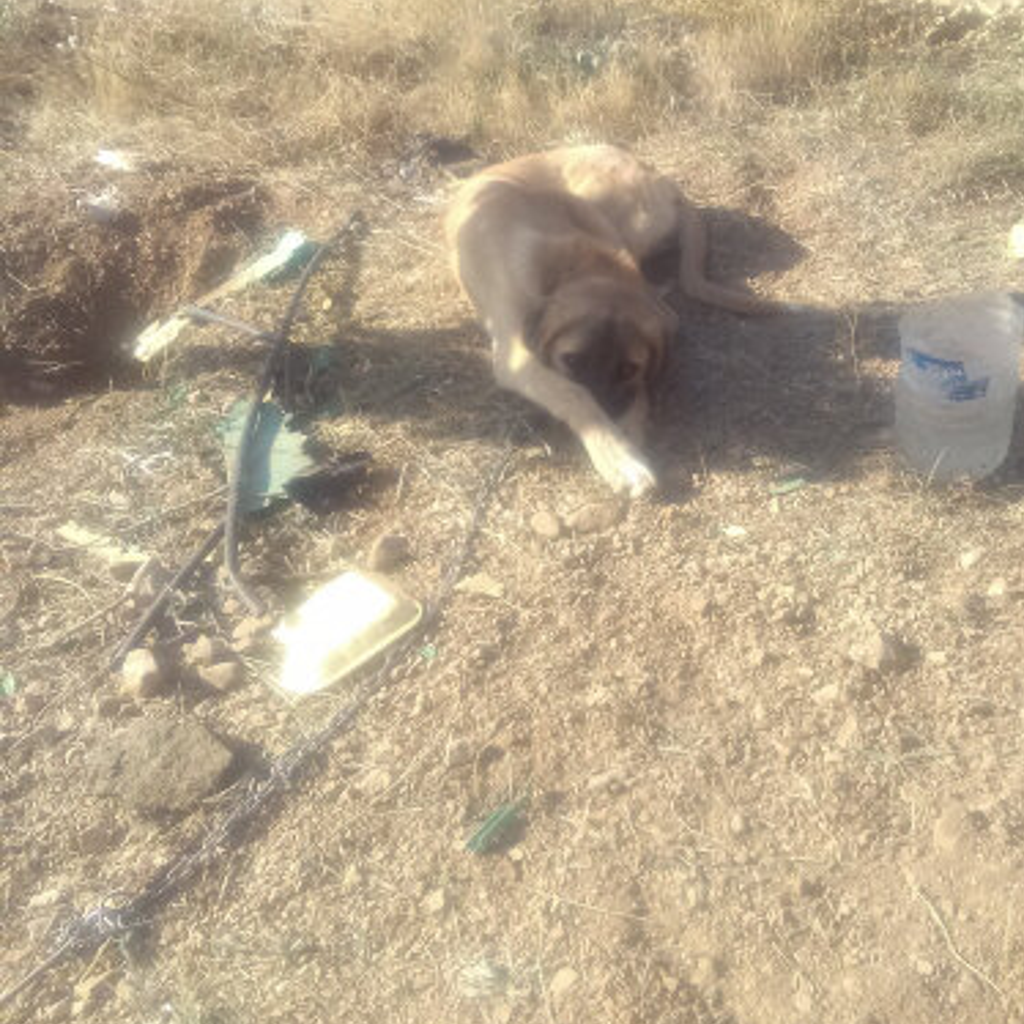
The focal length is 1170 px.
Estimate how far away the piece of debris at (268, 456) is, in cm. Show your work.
Endpoints: (242, 401), (285, 500)
Actual size ≈ 31.2 cm
Size in the image = sqrt((285 - 242)^2 + (500 - 401)^2) = 108 px
Distance from the camera = focal length * actual size / size in the image = 1170 * 31.2 / 108 = 338.0 cm
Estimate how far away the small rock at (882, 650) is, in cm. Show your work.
Endpoints: (848, 652), (916, 652)
Actual size ≈ 15.8 cm
Size in the image = 916 - 848 = 68 px
Distance from the camera = focal length * actual size / size in the image = 1170 * 15.8 / 68 = 271.9 cm
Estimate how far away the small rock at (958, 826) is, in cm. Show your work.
Endpoints: (932, 830), (989, 830)
Actual size ≈ 11.3 cm
Size in the image = 989 - 932 = 57 px
Distance from the camera = focal length * actual size / size in the image = 1170 * 11.3 / 57 = 231.9 cm
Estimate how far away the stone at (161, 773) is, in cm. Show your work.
Endpoints: (84, 763), (237, 763)
Actual size ≈ 32.9 cm
Size in the image = 237 - 84 = 153 px
Distance from the camera = focal length * actual size / size in the image = 1170 * 32.9 / 153 = 251.6 cm
